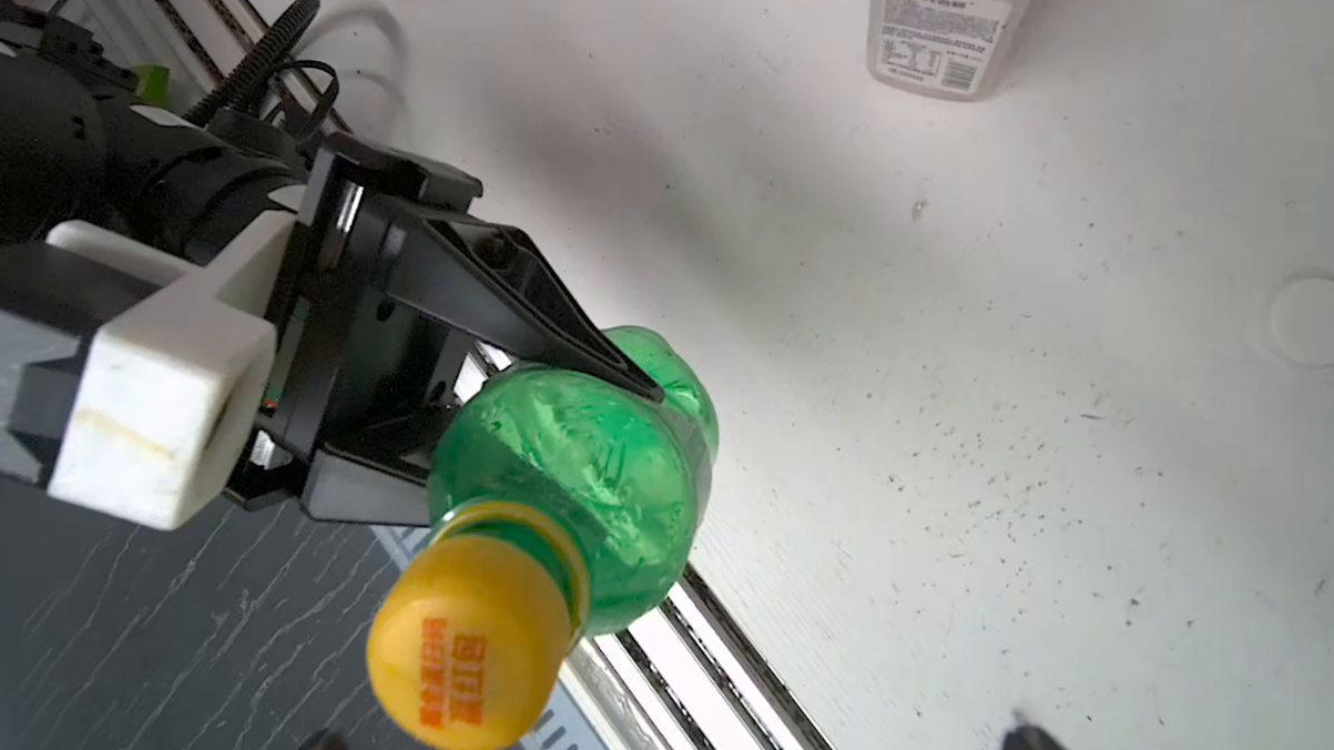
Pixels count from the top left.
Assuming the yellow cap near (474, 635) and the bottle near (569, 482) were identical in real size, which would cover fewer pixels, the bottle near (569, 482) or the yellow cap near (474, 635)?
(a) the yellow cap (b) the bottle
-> b
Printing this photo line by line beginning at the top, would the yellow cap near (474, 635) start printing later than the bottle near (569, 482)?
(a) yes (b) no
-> a
